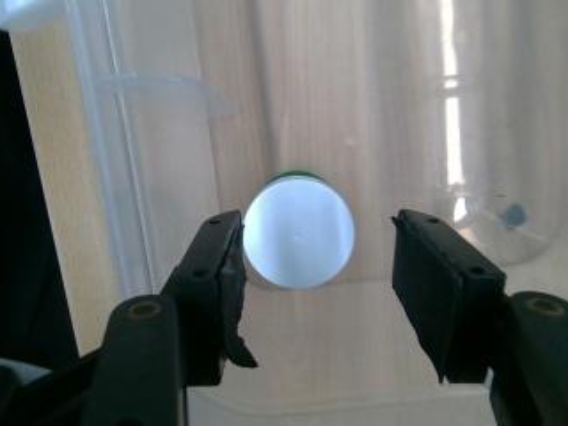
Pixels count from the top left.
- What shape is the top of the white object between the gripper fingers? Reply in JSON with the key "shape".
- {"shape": "circle"}
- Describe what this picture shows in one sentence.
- Two black gripper fingers are on either side of a round white object with a bit of green at its edge, with clear plastic and a pale wood-grain surface around it.
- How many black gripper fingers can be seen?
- There are two black gripper fingers.
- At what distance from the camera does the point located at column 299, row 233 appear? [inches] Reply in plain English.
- It's 5.3 in away.
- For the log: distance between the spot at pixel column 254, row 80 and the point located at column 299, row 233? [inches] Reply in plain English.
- Around 3.5 in, point to point.
